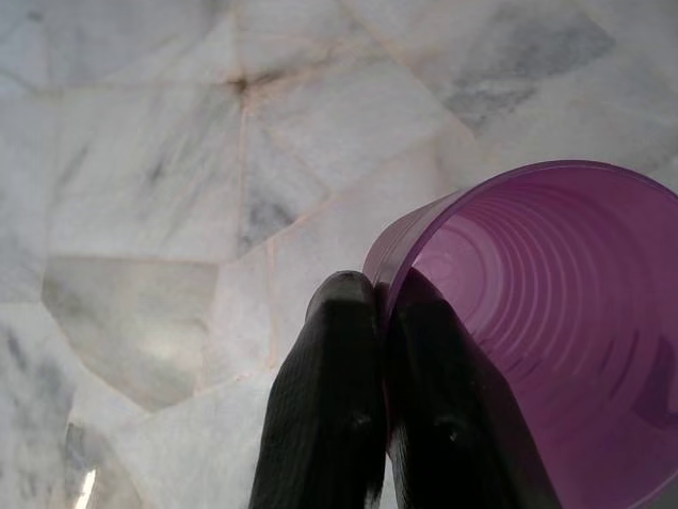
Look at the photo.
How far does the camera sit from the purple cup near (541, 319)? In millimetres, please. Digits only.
137

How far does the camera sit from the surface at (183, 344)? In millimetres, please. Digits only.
773

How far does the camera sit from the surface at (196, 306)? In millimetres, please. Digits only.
773

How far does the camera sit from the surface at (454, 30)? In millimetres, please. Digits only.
751

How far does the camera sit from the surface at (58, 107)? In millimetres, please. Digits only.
857

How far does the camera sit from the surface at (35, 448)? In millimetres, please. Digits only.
813

